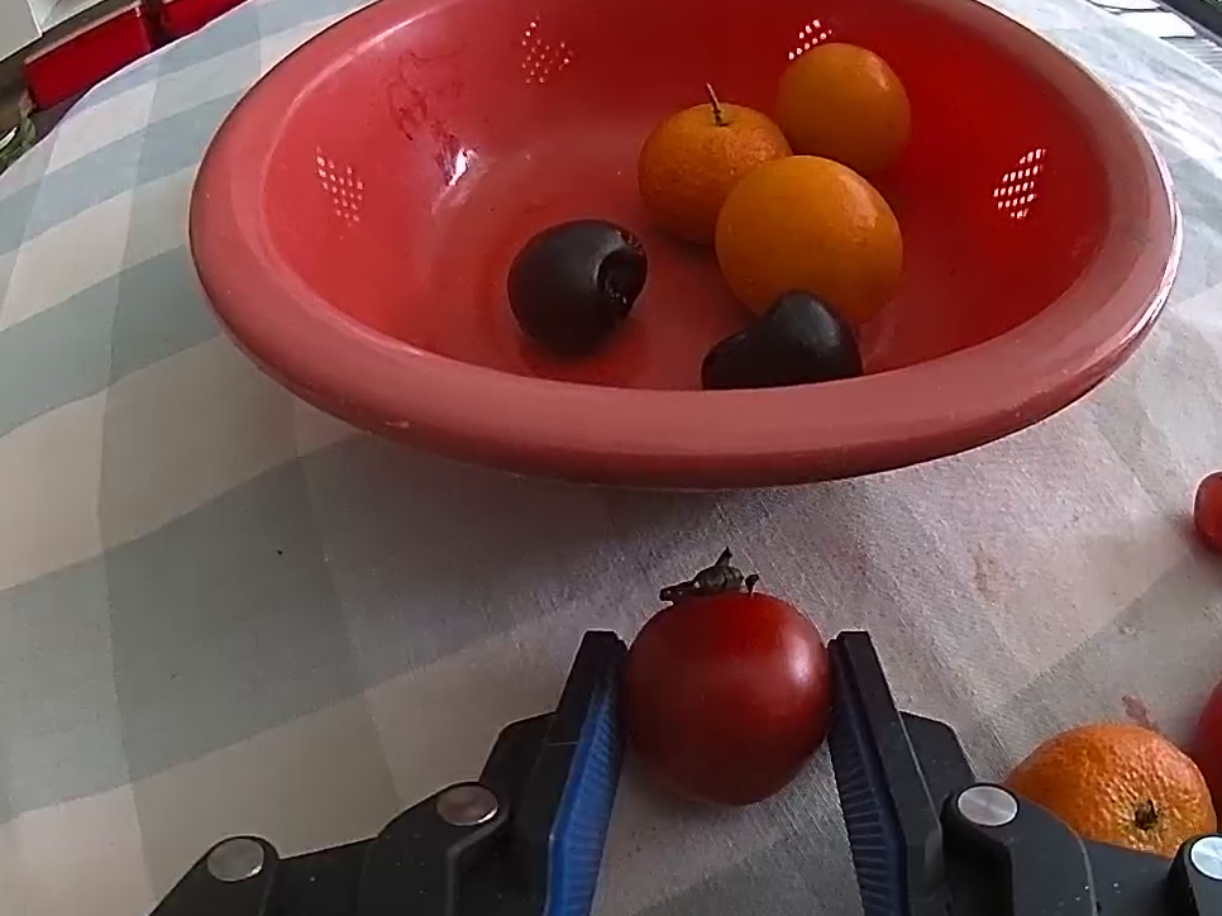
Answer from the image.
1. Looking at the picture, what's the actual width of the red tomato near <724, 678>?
Approximately 30 mm
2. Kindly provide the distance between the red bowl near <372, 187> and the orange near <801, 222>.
Approximately 102 mm
